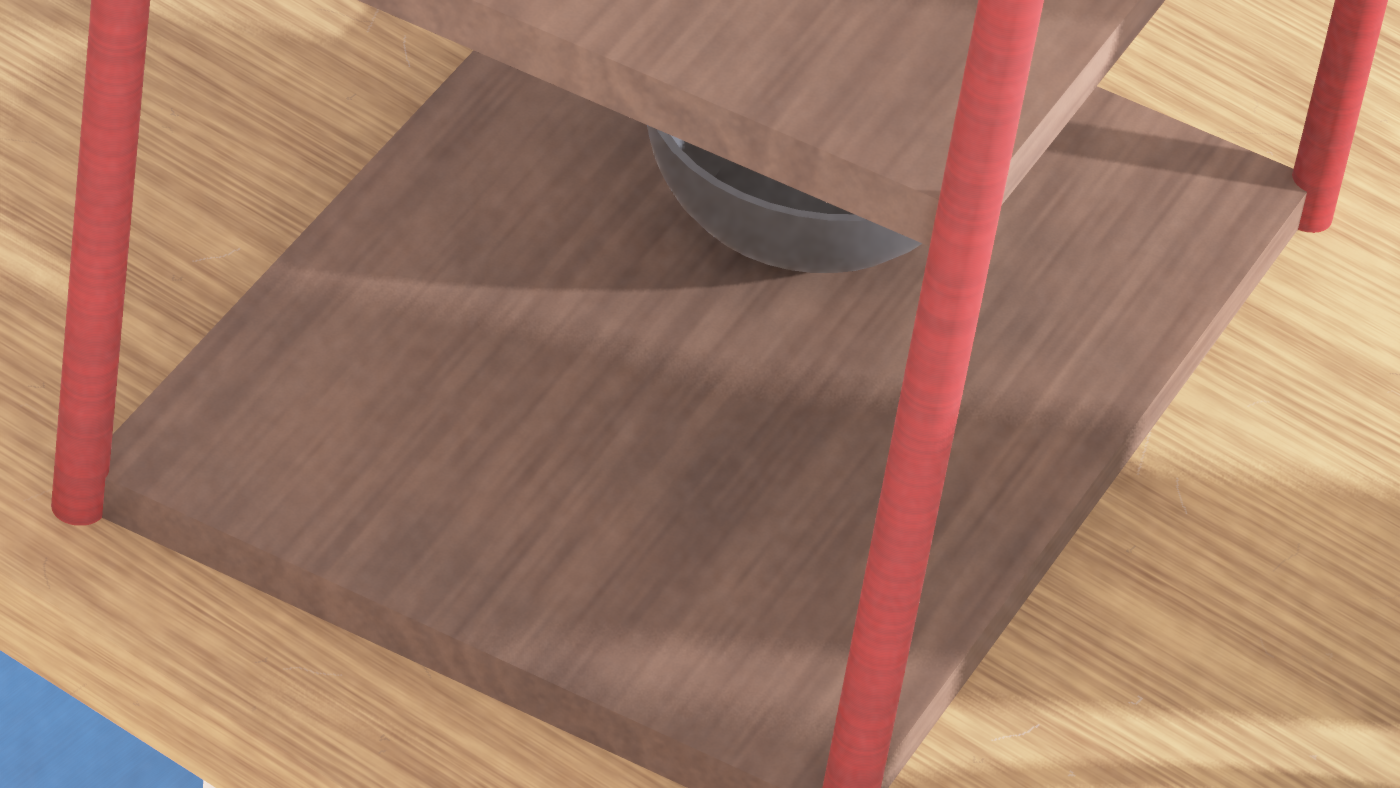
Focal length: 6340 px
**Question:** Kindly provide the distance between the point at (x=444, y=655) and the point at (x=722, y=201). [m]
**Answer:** About 0.18 meters

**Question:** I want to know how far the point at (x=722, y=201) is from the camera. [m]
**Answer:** About 1.90 meters

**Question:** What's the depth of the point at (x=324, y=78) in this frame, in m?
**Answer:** About 2.00 meters

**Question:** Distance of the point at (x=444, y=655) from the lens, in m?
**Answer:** About 1.81 meters

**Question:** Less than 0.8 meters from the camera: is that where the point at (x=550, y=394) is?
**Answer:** No

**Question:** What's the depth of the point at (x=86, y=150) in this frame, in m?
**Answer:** About 1.75 meters

